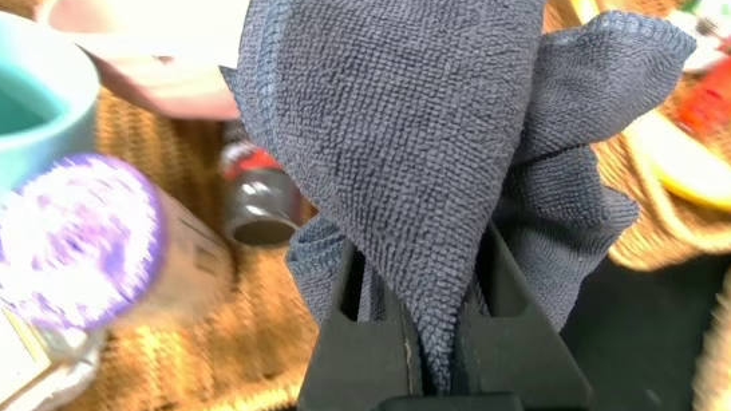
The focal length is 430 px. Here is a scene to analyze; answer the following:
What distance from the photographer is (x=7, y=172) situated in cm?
15.9

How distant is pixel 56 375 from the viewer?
0.218m

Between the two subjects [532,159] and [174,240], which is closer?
[532,159]

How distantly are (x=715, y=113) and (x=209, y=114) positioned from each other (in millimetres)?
332

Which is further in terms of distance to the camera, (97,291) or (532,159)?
(97,291)

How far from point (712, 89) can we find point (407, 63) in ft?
1.040

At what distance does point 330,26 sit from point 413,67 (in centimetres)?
1.8

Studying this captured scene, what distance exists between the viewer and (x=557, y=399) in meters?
0.064

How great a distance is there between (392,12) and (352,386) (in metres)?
0.069

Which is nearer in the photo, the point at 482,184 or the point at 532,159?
the point at 482,184

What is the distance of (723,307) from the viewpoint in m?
0.270

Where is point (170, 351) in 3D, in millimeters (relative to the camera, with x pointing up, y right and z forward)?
(-86, -115, 258)

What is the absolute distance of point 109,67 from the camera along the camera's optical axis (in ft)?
0.666

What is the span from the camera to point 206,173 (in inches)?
11.48

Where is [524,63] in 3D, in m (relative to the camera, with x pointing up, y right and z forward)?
(0.029, 0.032, 0.087)

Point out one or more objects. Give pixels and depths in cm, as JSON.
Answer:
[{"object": "purple-topped can", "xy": [71, 241], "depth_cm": 15.8}, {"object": "teal cup", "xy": [11, 109], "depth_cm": 21.3}]

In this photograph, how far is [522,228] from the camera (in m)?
0.119

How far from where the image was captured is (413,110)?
8.2 centimetres
